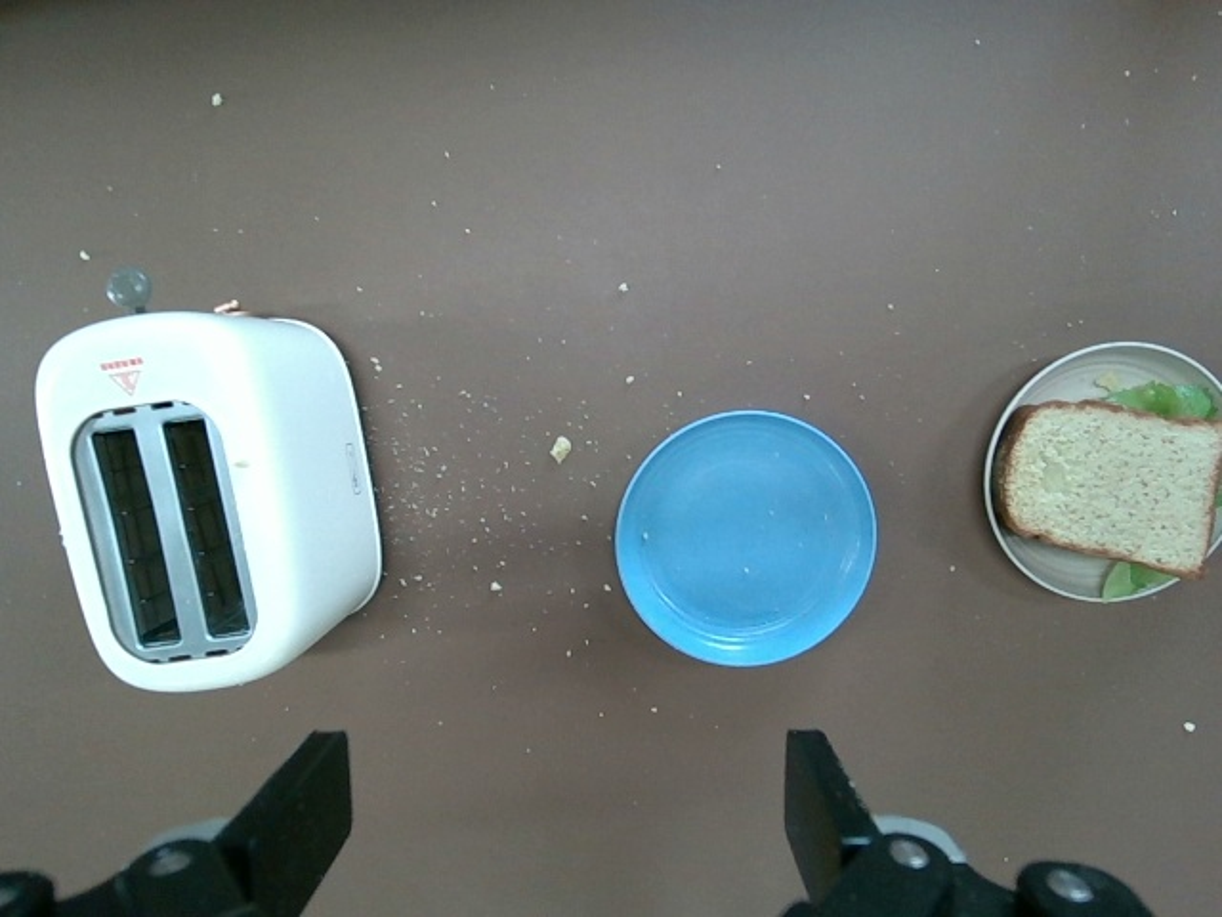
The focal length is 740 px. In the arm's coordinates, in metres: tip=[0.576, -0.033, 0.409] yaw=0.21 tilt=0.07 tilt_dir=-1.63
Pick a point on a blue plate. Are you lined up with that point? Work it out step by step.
Blue plate: pixel (749, 537)
Going straight down, the gripper lands at: (614, 463)
Error right in the picture ≈ 0.104 m
Error up in the picture ≈ -0.059 m
Picture right, in the arm's axes = (cos(yaw), sin(yaw)) = (cos(0.21), sin(0.21)) = (0.978, 0.208)
Picture up, in the arm's axes = (-sin(yaw), cos(yaw)) = (-0.208, 0.978)
Move = error right · picture right + error up · picture up = 0.104 · (0.978, 0.208) + (-0.059) · (-0.208, 0.978) = (0.114, -0.036) m
New position = tip + move = (0.576, -0.033) + (0.114, -0.036) = (0.690, -0.069) m
Length of the move = √(0.114² + (-0.036)²) = 0.120 m
Lined up (within 0.02 m)? 0.120 ≥ 0.02, so no
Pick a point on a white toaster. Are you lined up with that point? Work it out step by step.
White toaster: pixel (201, 493)
Going straight down, the gripper lands at: (614, 463)
Error right in the picture ≈ -0.243 m
Error up in the picture ≈ 0.007 m (as if seen from straight overhead; perspective puts the point's pixel below the landing spot)
Picture right, in the arm's axes = (cos(yaw), sin(yaw)) = (cos(0.21), sin(0.21)) = (0.978, 0.208)
Picture up, in the arm's axes = (-sin(yaw), cos(yaw)) = (-0.208, 0.978)
Move = error right · picture right + error up · picture up = -0.243 · (0.978, 0.208) + 0.007 · (-0.208, 0.978) = (-0.239, -0.044) m
New position = tip + move = (0.576, -0.033) + (-0.239, -0.044) = (0.337, -0.077) m
Length of the move = √((-0.239)² + (-0.044)²) = 0.243 m
Lined up (within 0.02 m)? 0.243 ≥ 0.02, so no
